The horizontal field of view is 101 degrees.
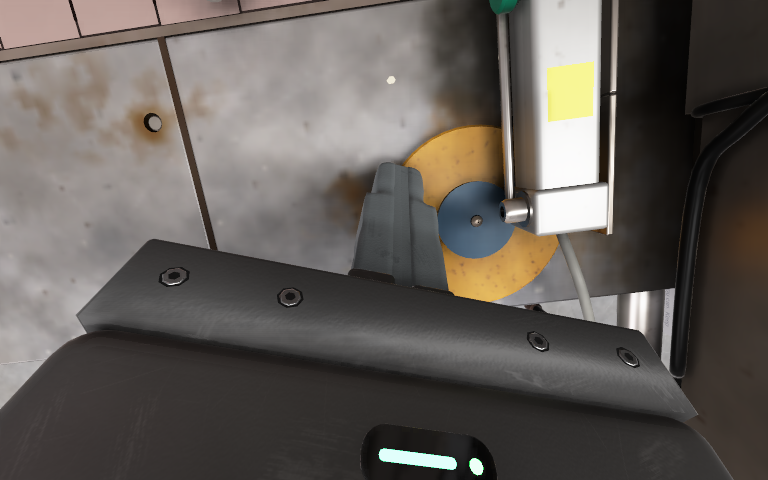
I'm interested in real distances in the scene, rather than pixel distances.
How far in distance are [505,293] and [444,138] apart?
8.5 centimetres

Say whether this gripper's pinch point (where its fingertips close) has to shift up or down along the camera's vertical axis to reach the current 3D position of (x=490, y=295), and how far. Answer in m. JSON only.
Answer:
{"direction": "down", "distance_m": 0.055}

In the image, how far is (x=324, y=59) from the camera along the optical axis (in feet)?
0.490

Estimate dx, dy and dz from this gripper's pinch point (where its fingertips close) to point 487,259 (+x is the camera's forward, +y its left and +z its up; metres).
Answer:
(0.012, -0.047, -0.036)

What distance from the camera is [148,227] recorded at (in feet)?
0.550

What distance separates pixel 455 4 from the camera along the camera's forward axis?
144 millimetres

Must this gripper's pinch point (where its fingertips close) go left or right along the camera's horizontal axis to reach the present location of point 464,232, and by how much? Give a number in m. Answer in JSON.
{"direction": "right", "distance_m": 0.034}

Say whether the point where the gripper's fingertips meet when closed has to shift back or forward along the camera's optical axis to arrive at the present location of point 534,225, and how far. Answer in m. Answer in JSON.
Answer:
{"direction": "back", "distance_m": 0.027}

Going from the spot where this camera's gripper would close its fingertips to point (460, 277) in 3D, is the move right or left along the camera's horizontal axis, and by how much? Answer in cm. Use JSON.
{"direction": "right", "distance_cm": 3.4}

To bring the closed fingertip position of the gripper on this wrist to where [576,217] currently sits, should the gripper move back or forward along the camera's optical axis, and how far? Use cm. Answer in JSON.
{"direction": "back", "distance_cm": 2.9}

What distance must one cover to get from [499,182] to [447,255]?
4.3 cm

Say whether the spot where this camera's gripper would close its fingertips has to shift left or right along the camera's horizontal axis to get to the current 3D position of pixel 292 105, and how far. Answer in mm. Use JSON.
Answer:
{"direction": "left", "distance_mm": 50}

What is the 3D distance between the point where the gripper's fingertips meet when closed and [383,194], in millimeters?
33

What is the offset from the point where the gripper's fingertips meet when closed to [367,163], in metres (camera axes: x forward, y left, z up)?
(0.009, 0.014, 0.012)

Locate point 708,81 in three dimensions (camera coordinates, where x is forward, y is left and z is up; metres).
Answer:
(0.118, -0.120, 0.059)

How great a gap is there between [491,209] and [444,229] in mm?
24

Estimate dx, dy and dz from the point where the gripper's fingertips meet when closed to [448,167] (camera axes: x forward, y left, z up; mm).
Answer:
(3, -25, 8)

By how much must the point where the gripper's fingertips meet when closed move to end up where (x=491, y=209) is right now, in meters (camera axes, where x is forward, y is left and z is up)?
(0.004, -0.046, -0.012)

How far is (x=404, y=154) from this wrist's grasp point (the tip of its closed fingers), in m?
0.018

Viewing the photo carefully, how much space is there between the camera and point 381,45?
14.8 cm
